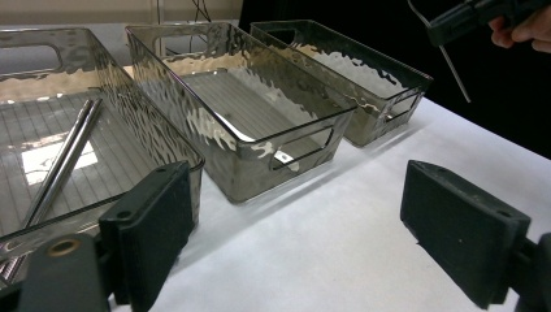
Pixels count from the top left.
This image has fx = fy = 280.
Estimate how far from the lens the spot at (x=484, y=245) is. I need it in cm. 6.9
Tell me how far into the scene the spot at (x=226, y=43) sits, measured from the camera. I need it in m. 0.445
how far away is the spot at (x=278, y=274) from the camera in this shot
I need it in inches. 8.8
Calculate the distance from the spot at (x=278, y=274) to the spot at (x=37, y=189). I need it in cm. 21.6
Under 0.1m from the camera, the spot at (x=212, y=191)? No
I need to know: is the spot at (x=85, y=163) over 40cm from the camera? No
